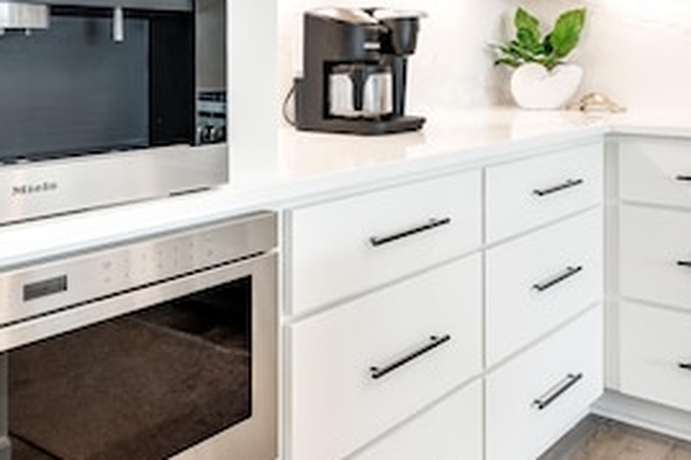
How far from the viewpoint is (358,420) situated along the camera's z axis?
1.61 metres

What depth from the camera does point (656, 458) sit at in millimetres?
2408

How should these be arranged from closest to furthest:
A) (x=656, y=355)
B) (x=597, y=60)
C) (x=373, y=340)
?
(x=373, y=340) < (x=656, y=355) < (x=597, y=60)

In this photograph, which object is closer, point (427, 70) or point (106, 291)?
point (106, 291)

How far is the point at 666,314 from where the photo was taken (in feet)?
7.86

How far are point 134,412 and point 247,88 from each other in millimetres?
537

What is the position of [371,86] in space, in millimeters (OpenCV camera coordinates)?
(67, -367, 2061)

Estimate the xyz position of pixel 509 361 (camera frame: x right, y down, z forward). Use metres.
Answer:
(0.40, 0.31, 2.06)

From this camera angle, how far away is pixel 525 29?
282 centimetres

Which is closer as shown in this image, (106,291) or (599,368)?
(106,291)

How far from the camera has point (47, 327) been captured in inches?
43.4

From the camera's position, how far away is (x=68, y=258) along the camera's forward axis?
112cm

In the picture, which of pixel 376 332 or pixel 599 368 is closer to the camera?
pixel 376 332

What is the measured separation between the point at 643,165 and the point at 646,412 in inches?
30.3

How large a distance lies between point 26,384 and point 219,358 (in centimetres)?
31

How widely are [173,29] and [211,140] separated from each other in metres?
0.18

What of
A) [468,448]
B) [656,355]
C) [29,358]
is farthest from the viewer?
[656,355]

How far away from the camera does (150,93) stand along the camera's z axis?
1.29 metres

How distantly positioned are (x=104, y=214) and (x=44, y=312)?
0.51ft

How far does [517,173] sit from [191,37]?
0.97 meters

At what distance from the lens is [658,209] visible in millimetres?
2343

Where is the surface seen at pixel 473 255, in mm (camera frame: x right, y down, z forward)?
(292, 52, 1878)

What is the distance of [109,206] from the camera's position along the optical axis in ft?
3.98
